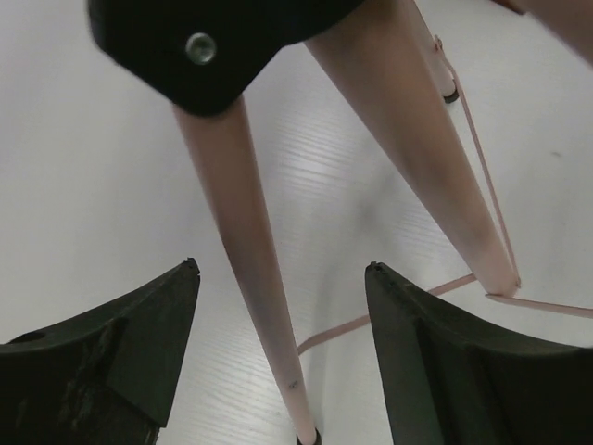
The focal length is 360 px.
estimated 3D distance, pixel (83, 194) to pixel (555, 45): 462 millimetres
pixel (460, 301) depth: 306 millimetres
measured depth of pixel (162, 181): 328 millimetres
viewer distance to pixel (83, 194): 328 millimetres
pixel (394, 375) distance from viewpoint: 112 millimetres
